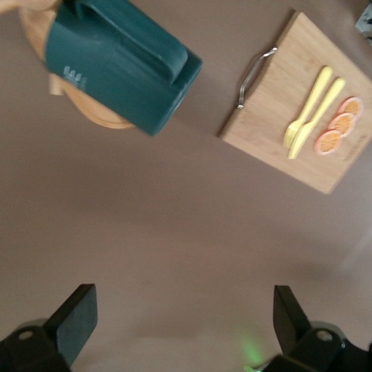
Question: From the jaws, how far left or right is the cup near 120,66?
Answer: 0.047 m left

Question: What distance along the pointing axis separates the jaws from the cup near 120,66?
Answer: 0.055 m

Question: In the wrist camera's image, what's the vertical gap between the cup near 120,66 and the gripper's pointing direction?
Answer: 0.143 m up

